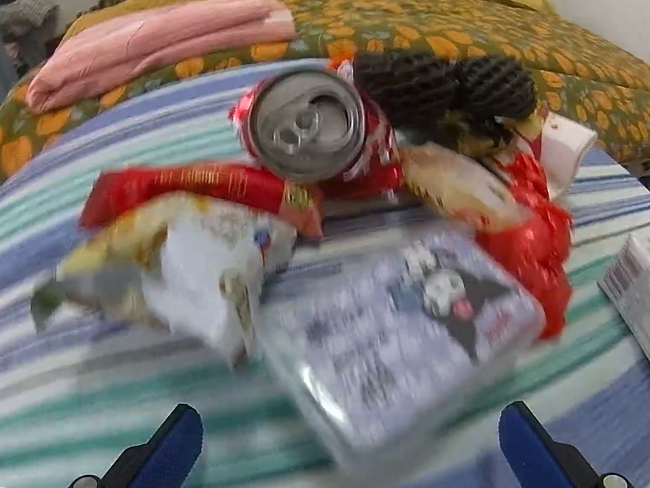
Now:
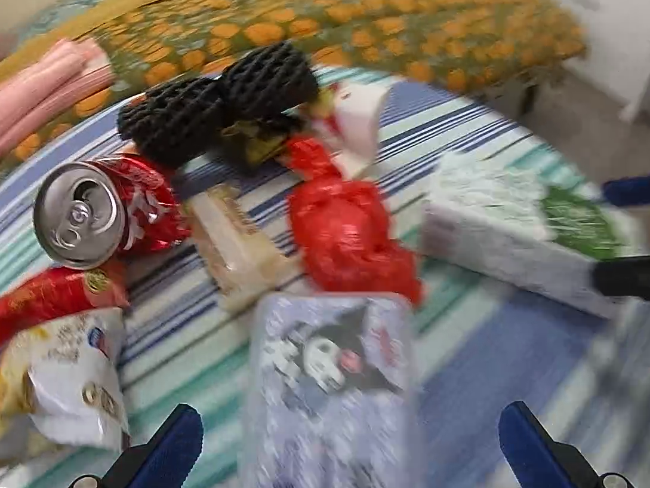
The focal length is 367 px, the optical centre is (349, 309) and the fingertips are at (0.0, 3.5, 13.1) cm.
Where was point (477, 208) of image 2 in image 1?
out of view
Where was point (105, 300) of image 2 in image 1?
[295, 218]
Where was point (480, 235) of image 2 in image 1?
out of view
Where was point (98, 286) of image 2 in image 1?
[297, 201]
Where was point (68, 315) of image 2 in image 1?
[245, 205]
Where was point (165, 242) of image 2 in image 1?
[382, 189]
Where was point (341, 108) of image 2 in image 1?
[550, 135]
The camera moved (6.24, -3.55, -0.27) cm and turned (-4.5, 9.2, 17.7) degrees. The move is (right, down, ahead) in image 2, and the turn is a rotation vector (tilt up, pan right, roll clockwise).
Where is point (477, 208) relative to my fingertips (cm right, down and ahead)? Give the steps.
In image 1: out of view, so can't triangulate
Depth by eye ≈ 15.3 cm
Right of the camera ≈ 5.7 cm
Down from the camera ≈ -4.5 cm
From the fingertips = (right, down, depth) - fingertips = (5.7, -4.5, 15.3) - (0.0, 3.5, 13.1) = (5.7, -8.0, 2.2) cm
Between the fingers? no
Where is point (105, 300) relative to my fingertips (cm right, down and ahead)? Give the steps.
In image 1: (295, 218)
Lens distortion: too large to triangulate
Depth by eye ≈ 15.4 cm
Right of the camera ≈ -12.2 cm
Down from the camera ≈ -0.4 cm
From the fingertips = (right, down, depth) - fingertips = (-12.2, -0.4, 15.4) - (0.0, 3.5, 13.1) = (-12.2, -3.9, 2.3) cm
Between the fingers? no
